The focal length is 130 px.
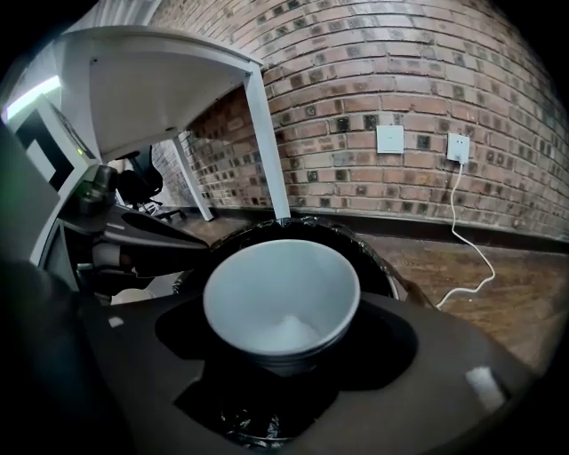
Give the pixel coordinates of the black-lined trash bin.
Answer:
[381,263]

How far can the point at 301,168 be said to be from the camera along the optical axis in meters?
0.508

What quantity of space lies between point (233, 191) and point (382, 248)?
0.804 m

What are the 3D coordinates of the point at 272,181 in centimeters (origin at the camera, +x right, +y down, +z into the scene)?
(-4.0, -16.0, 50.3)

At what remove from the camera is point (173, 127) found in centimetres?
57.2

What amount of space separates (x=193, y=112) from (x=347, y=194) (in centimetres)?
79.9

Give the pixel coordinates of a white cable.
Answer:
(470,243)

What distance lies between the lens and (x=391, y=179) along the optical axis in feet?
1.211

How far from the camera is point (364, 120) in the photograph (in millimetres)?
314

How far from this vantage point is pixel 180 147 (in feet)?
2.267

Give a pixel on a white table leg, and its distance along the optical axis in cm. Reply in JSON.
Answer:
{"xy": [266, 147], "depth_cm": 43.3}

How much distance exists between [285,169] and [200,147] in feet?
1.950

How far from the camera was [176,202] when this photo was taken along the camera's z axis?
4.455ft

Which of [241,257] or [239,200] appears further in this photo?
[239,200]

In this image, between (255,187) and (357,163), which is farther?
(255,187)

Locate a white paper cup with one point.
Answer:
[283,302]

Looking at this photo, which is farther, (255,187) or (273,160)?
(255,187)

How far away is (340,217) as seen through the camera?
1.763ft

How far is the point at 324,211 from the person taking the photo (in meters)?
0.570

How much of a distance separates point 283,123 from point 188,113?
488 millimetres

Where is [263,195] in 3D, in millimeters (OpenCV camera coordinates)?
(-99, -145, 674)
